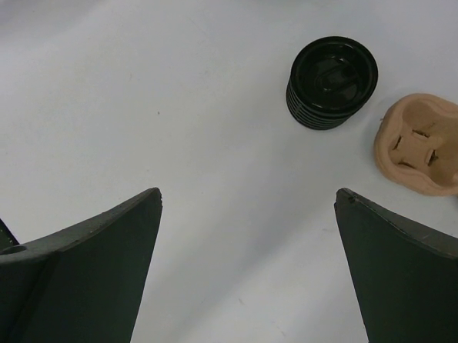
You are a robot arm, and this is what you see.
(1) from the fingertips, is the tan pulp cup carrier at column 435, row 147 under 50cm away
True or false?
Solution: True.
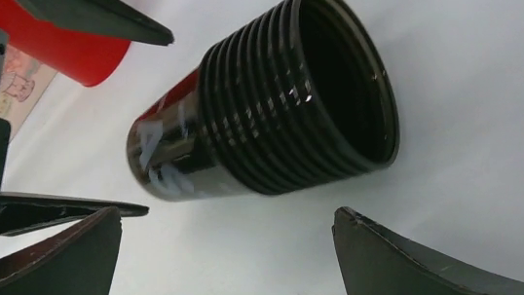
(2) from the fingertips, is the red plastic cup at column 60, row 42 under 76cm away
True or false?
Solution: True.
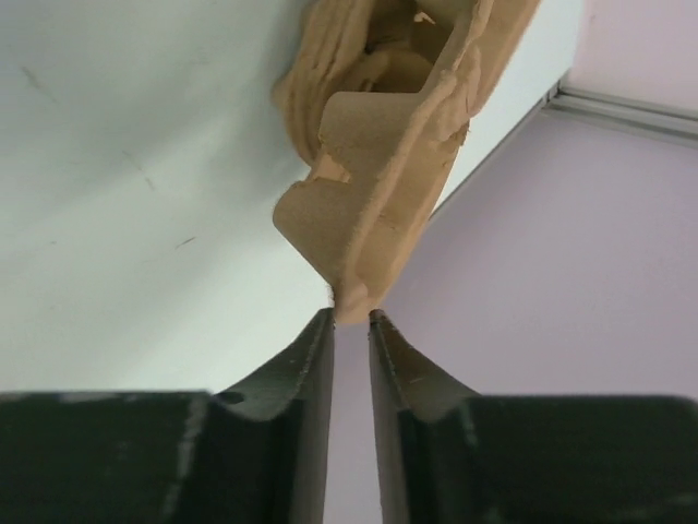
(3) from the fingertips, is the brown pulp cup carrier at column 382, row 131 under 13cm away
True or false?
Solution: True.
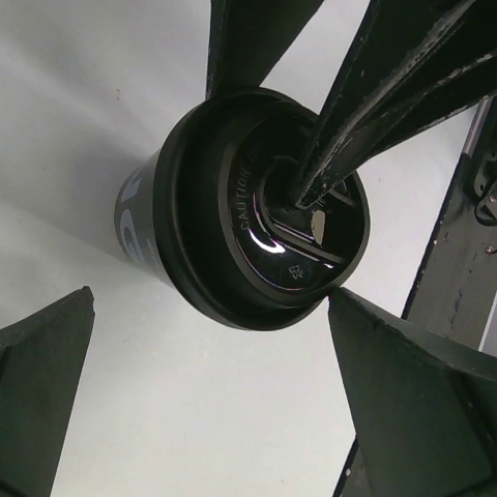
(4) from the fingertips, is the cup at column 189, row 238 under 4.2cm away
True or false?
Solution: True.
